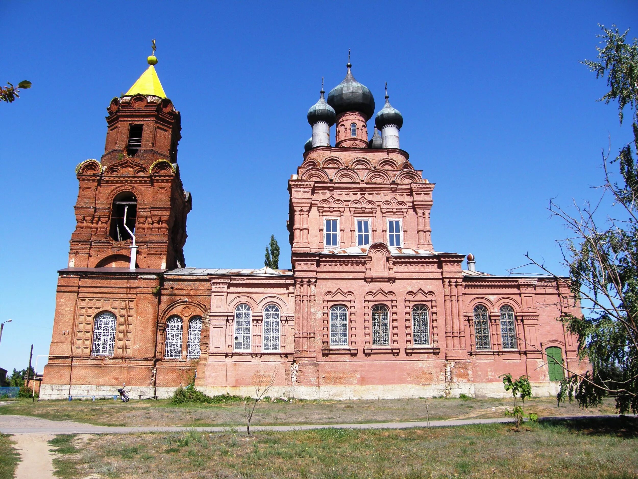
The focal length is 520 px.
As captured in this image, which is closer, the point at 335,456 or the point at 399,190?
the point at 335,456

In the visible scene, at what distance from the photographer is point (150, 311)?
76.3ft

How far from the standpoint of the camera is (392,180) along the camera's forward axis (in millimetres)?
27109

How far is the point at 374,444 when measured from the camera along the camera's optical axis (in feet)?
40.1

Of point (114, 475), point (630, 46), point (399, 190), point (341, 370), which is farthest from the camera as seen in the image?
point (399, 190)

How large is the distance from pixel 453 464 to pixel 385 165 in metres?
19.3

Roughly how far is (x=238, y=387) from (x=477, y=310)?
11510 millimetres

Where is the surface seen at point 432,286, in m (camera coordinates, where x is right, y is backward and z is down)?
(5.26, -23.89, 2.16)

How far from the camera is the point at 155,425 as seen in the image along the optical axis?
1552cm

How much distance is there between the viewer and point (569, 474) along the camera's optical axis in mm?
9492

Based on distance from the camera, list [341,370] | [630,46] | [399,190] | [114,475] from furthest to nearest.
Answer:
1. [399,190]
2. [341,370]
3. [630,46]
4. [114,475]

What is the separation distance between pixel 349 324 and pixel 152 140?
13769mm

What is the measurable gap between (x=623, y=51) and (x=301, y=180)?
15.5m

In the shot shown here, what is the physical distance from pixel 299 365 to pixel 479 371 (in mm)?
8113

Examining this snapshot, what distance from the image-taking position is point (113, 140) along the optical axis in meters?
26.9

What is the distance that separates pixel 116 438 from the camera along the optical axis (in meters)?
13.0

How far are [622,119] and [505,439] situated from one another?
29.6 feet

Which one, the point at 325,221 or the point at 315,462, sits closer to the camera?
the point at 315,462

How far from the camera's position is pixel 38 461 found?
35.7 feet

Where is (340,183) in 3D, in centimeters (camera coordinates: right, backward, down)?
(111, -2655, -286)

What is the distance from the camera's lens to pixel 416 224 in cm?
2638

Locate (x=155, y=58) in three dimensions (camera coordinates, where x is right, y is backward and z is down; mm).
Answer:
(-9277, -29234, -10252)
